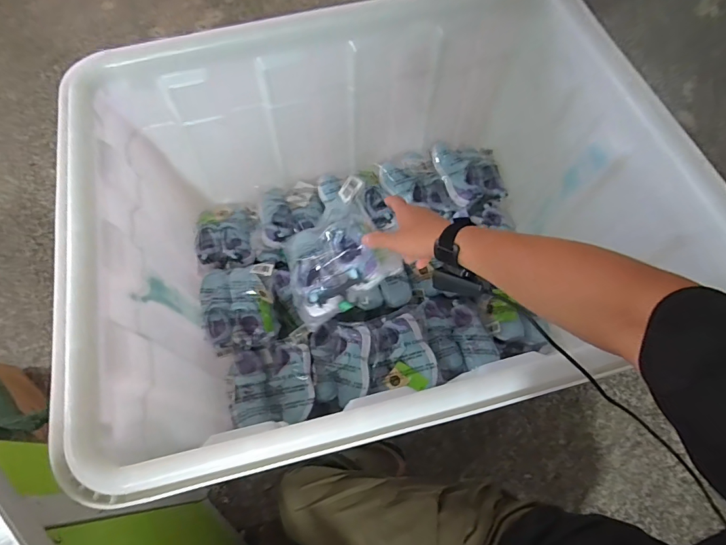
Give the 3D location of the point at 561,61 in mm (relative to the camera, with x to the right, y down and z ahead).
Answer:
(374, -397, 820)

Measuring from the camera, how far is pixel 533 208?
100.8cm

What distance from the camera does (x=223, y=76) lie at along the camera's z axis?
0.816 m

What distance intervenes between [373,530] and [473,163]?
0.849 m

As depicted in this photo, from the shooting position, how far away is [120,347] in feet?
1.873

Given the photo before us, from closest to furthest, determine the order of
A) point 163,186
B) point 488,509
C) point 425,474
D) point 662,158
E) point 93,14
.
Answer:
point 488,509 → point 662,158 → point 163,186 → point 425,474 → point 93,14

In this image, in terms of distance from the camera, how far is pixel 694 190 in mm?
656

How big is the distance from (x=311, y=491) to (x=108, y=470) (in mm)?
264

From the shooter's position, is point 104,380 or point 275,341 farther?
point 275,341

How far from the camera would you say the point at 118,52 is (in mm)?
726

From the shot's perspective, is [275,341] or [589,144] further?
[275,341]

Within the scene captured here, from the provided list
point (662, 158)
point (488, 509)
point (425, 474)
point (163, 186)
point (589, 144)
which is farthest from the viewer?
point (425, 474)

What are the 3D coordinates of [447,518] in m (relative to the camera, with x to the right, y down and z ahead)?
(0.105, 0.311, 0.502)

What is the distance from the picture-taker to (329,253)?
2.208 feet

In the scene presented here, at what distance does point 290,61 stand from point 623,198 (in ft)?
2.216

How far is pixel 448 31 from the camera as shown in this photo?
2.796 ft

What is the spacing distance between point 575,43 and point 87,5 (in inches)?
85.85

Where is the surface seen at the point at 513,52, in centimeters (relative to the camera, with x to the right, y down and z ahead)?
(30.7, -44.8, 88.4)

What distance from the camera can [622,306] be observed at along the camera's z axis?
0.349 meters

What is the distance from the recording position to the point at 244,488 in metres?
1.040

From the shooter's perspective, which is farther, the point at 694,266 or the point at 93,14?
the point at 93,14

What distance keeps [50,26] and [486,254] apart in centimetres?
233.8

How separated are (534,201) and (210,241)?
0.785 metres
